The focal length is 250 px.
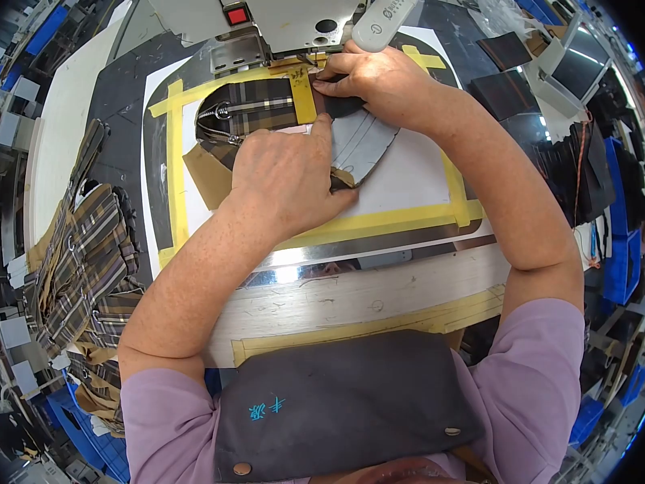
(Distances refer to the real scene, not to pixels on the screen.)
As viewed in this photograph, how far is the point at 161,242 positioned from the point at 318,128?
0.223m

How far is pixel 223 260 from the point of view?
0.618 feet

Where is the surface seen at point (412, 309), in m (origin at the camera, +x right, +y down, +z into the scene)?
(0.114, 0.084, 0.290)

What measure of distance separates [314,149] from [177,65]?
0.272 m

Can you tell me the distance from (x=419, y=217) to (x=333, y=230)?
0.099 m

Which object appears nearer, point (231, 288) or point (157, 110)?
point (231, 288)

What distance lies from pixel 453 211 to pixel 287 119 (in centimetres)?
21.9

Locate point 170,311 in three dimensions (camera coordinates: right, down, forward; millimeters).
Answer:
(-140, 64, 193)

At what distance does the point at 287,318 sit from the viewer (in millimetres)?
285

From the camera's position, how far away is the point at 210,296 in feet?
0.657

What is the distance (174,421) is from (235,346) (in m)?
0.142

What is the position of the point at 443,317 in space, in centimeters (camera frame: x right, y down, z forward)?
(16.2, 9.9, 29.1)

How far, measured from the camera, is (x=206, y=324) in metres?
0.223

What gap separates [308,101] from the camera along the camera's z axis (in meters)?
0.252

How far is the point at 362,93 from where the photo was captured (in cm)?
20.0

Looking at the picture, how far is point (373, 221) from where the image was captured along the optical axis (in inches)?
10.33

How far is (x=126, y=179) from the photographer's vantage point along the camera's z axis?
0.254 meters

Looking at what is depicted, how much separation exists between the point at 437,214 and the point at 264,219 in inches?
7.62

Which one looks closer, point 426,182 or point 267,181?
point 267,181

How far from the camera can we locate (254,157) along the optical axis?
0.191m

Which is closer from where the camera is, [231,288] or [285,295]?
[231,288]
